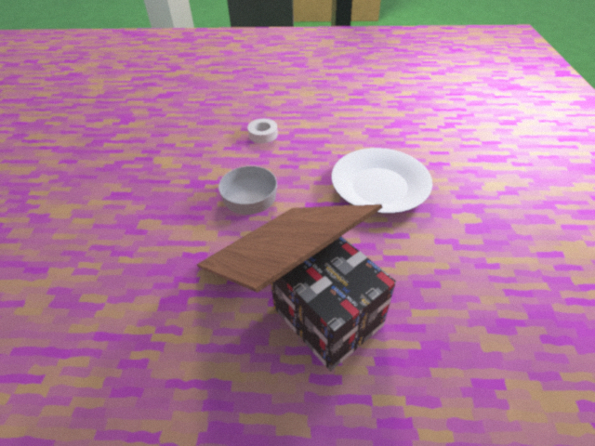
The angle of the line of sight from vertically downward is 43°.
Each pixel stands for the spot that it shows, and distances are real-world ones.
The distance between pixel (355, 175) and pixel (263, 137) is 19.5 cm.
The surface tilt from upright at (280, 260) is 52°.
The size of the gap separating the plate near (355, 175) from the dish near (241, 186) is 9.0 cm.
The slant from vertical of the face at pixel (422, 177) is 62°.
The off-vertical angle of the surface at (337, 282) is 90°.
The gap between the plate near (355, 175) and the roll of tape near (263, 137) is 15.2 cm.
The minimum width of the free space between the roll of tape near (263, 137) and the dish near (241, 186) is 10.3 cm.
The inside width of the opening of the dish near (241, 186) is 9.1 cm.
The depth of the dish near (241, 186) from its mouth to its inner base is 2.4 cm.
